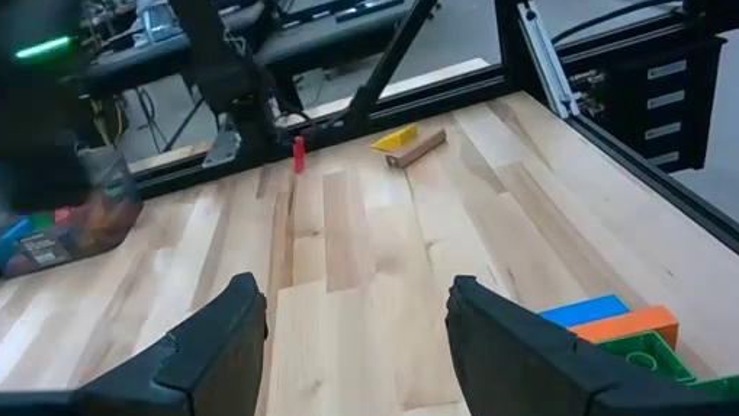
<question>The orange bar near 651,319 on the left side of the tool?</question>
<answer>no</answer>
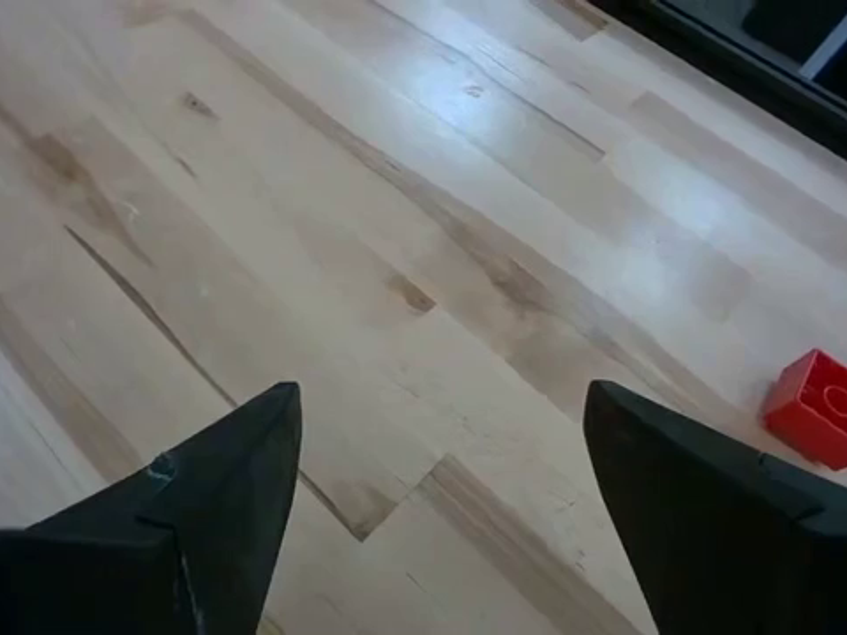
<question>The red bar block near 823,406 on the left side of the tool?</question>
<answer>no</answer>
